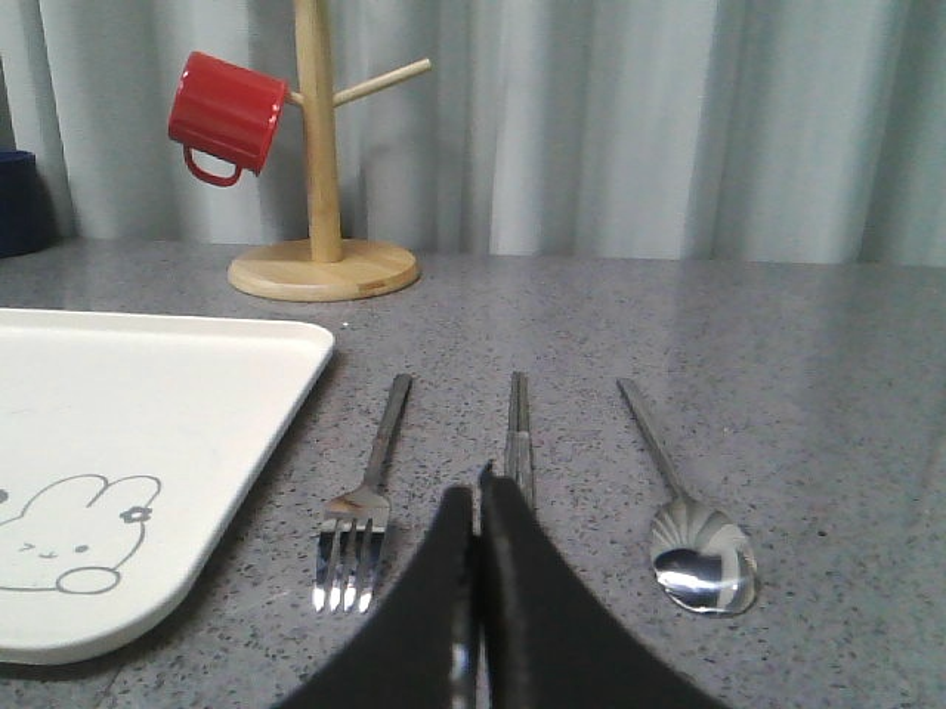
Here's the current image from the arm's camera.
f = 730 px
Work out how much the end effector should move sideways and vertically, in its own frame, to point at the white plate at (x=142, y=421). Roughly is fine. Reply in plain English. To line the gripper up with the white plate at (x=142, y=421) in its own frame, it should move 16 centimeters left and 9 centimeters down.
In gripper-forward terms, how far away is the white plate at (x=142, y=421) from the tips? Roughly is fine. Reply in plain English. Looks like 22 centimeters.
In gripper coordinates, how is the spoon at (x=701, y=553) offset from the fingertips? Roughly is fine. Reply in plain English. The spoon at (x=701, y=553) is 8 centimeters right, 9 centimeters down and 12 centimeters forward.
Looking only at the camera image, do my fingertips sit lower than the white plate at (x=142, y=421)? Yes.
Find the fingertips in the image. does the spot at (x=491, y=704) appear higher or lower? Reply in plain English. In the image, the spot at (x=491, y=704) appears lower than the fingertips.
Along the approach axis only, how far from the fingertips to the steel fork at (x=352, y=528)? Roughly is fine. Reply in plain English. I'd say 12 centimeters.
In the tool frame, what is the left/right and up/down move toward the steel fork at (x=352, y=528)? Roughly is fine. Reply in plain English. The in-plane displacement from the gripper axis to the steel fork at (x=352, y=528) amounts to 4 centimeters left and 8 centimeters down.
